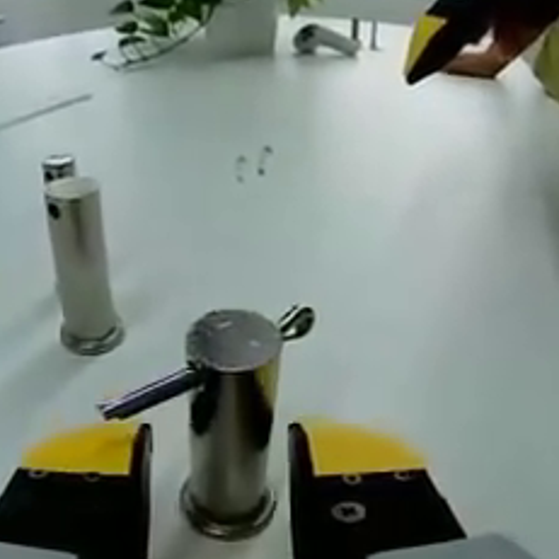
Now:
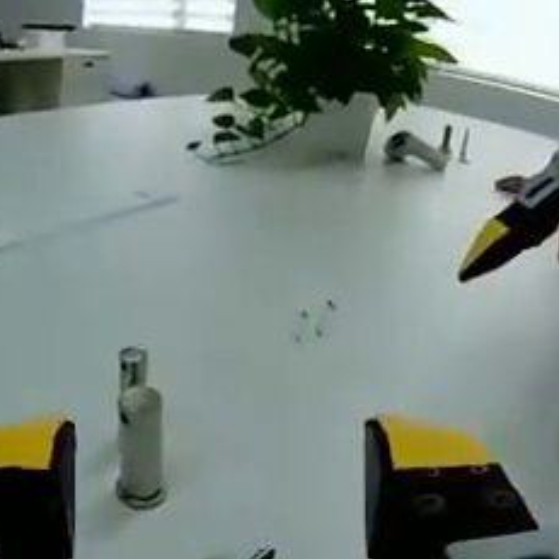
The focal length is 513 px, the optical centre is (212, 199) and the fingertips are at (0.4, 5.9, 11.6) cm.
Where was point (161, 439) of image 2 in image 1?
[107, 258]
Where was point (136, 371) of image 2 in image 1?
[65, 179]
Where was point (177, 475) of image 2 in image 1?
[135, 313]
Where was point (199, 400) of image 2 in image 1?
[145, 242]
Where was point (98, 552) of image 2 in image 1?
[50, 409]
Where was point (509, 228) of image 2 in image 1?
[444, 20]
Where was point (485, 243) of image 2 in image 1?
[423, 41]
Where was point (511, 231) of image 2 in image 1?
[447, 22]
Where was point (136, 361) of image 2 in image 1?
[63, 164]
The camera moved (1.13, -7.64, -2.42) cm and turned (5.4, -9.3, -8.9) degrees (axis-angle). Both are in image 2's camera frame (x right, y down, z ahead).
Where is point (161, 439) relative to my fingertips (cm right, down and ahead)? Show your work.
Same point in image 1: (107, 258)
Lens distortion: too large to triangulate
Depth: about 21.0 cm
Right of the camera: about -2.3 cm
Down from the camera: about 10.7 cm
Offset = (right, down, depth) - fingertips = (-2.3, 10.7, 21.0) - (0.4, 5.9, 11.6) = (-2.7, 4.8, 9.4) cm
Between the fingers? no
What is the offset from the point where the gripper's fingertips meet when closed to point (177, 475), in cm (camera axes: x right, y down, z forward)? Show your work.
Same point in image 1: (135, 313)
Lens distortion: too large to triangulate
Depth: about 23.6 cm
Right of the camera: about -1.8 cm
Down from the camera: about 14.2 cm
Offset = (right, down, depth) - fingertips = (-1.8, 14.2, 23.6) - (0.4, 5.9, 11.6) = (-2.2, 8.3, 12.0) cm
Between the fingers? no
